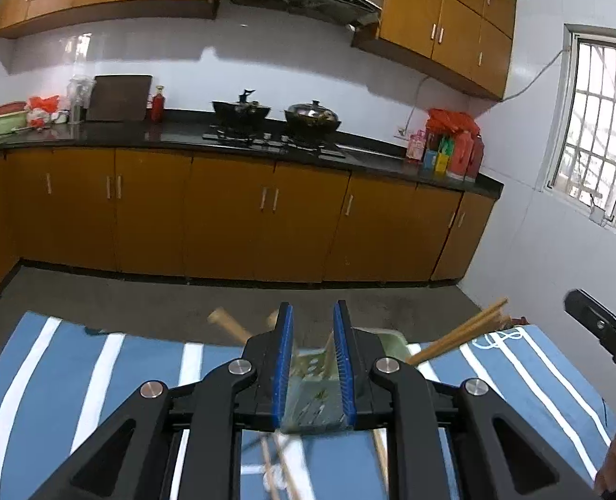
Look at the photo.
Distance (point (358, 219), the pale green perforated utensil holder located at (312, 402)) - 1.32 m
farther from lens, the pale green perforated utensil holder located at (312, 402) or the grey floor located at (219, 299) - the grey floor
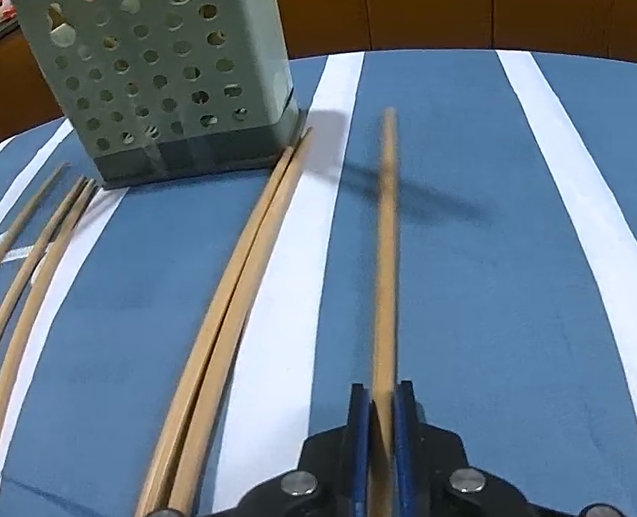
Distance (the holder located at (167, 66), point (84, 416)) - 0.16 m
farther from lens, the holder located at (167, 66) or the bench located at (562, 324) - the holder
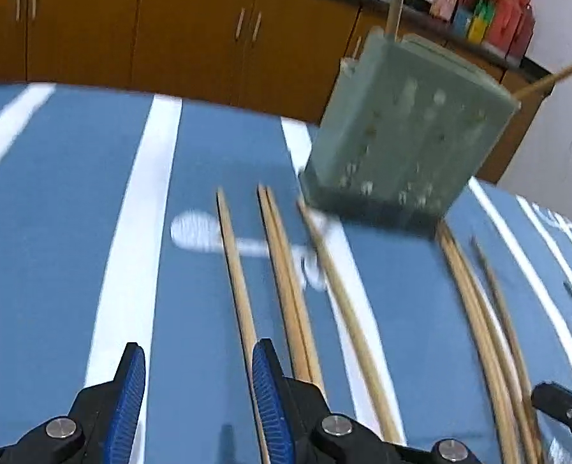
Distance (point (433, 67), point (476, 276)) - 0.18 m
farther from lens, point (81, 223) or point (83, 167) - point (83, 167)
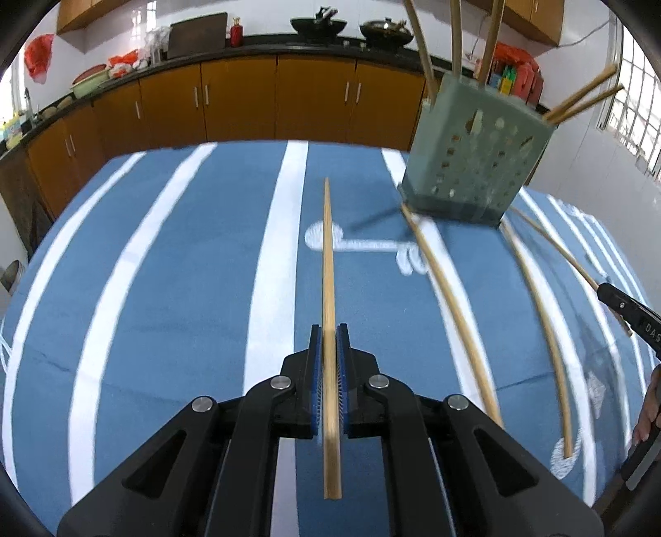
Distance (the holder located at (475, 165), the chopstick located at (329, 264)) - 0.17 m
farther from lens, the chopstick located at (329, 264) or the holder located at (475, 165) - the holder
